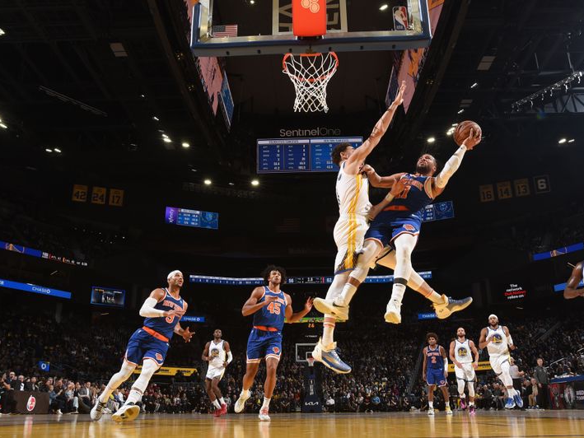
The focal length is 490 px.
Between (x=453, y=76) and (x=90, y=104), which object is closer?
(x=453, y=76)

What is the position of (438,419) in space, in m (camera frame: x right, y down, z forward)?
(2.31, 3.17, 7.78)

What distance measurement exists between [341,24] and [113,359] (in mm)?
24001

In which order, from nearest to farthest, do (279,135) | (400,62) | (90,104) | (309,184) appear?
1. (400,62)
2. (90,104)
3. (279,135)
4. (309,184)

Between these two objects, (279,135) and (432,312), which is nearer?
(279,135)

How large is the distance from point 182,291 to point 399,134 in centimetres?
1880

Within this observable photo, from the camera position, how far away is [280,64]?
1824 centimetres

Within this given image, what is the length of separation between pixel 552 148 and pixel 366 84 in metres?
11.3

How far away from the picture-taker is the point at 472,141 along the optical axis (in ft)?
18.7

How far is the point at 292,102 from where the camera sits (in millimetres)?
21846

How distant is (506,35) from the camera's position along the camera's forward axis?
45.1ft

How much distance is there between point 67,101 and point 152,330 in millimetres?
14156

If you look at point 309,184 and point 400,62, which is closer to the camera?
point 400,62

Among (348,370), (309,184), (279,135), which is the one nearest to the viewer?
(348,370)

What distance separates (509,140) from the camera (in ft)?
74.5

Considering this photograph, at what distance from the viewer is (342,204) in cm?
571

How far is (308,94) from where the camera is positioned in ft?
37.8

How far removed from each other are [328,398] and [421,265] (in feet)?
41.5

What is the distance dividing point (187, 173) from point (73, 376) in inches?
461

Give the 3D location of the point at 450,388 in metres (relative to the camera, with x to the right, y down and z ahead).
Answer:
(7.44, 7.96, 23.15)

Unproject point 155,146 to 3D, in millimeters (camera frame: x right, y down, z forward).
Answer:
(-6099, -3217, 22194)

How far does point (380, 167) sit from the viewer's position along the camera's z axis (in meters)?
23.2

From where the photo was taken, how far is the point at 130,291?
29.9 metres
